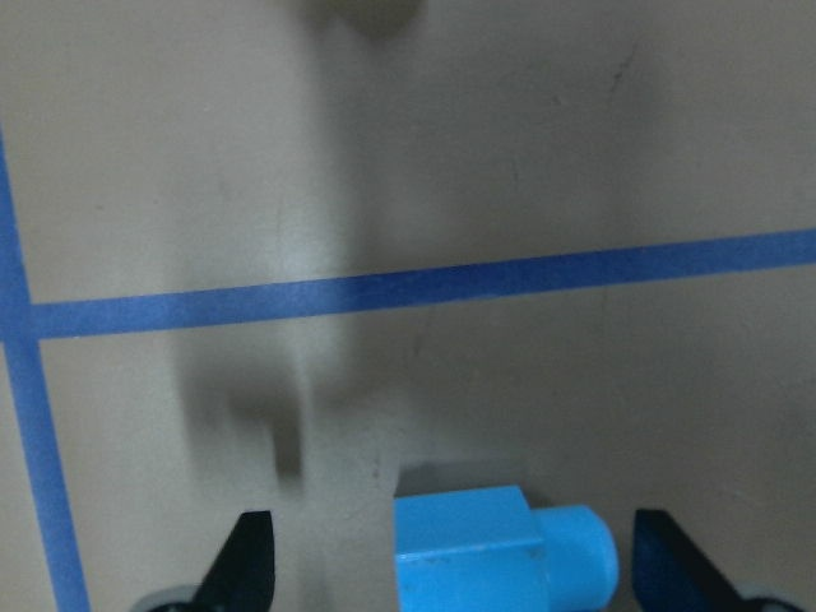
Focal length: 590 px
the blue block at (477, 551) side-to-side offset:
right 0.4 cm
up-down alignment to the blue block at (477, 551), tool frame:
down 0.1 cm
